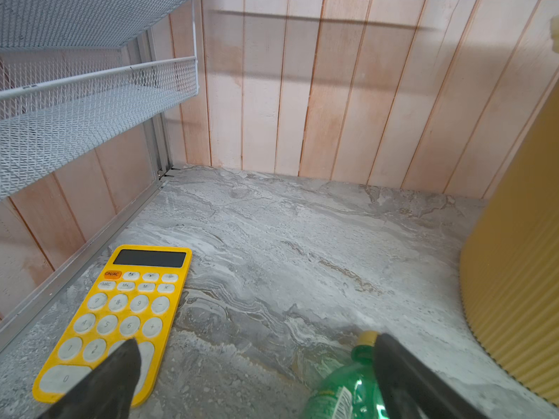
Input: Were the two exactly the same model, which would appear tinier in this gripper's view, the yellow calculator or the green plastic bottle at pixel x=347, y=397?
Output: The yellow calculator.
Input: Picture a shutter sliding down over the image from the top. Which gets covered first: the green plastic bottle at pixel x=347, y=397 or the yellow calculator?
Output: The yellow calculator.
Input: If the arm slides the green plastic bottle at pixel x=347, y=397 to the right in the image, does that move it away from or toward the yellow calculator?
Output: Away from.
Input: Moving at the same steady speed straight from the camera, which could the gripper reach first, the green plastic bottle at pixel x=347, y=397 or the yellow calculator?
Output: The green plastic bottle.
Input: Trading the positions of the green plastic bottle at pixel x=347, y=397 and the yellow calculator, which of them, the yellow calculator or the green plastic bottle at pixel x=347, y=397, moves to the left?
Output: The green plastic bottle.
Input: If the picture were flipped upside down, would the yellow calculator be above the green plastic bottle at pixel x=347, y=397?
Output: No.
